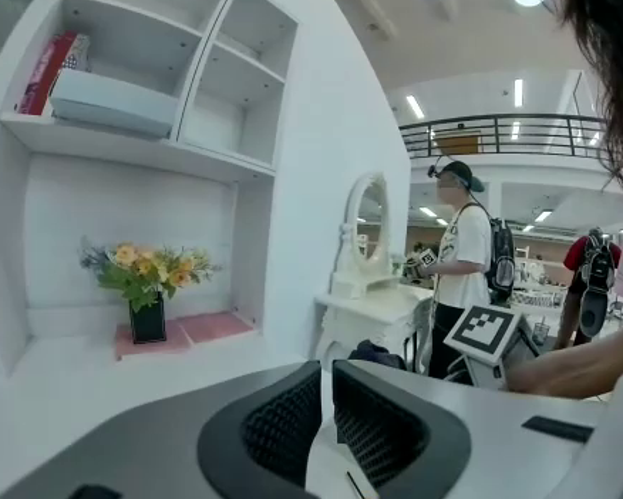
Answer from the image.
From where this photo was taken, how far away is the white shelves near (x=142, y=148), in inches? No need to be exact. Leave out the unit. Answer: 17
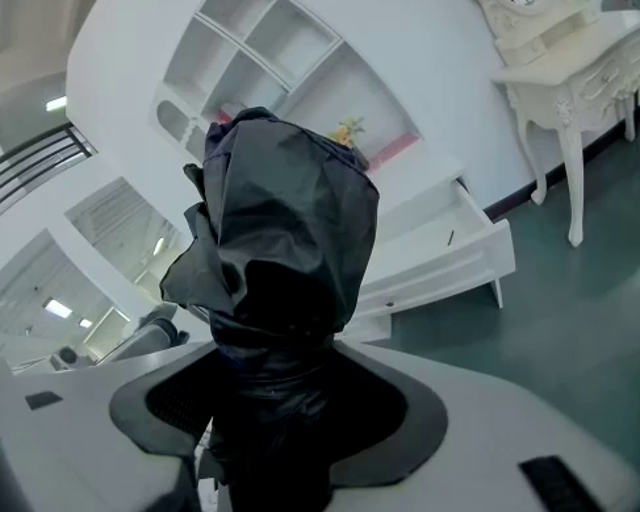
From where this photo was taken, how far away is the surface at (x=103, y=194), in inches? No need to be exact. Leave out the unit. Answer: 50
